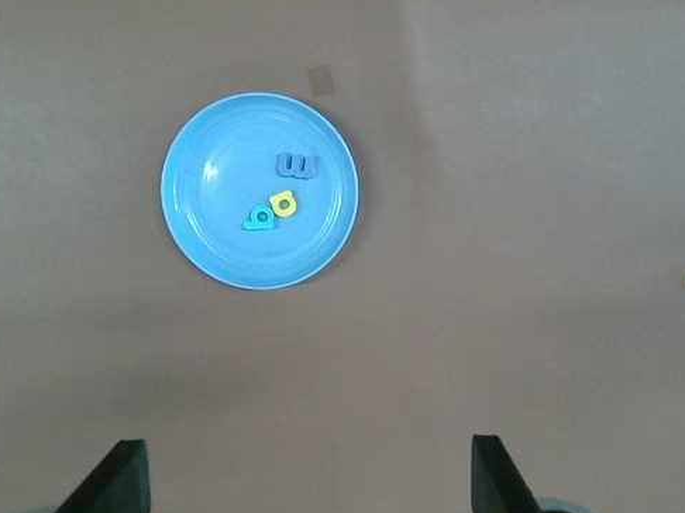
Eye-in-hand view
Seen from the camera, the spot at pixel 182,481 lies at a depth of 61.6 centimeters.
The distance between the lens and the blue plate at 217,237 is 57.2 centimeters.
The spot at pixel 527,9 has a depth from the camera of 54.8 centimeters.
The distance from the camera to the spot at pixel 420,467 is 61.7 centimeters.
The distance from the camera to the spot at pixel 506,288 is 58.9 centimeters.
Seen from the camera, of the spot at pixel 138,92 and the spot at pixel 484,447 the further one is the spot at pixel 138,92.
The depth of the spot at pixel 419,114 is 56.2 centimeters.
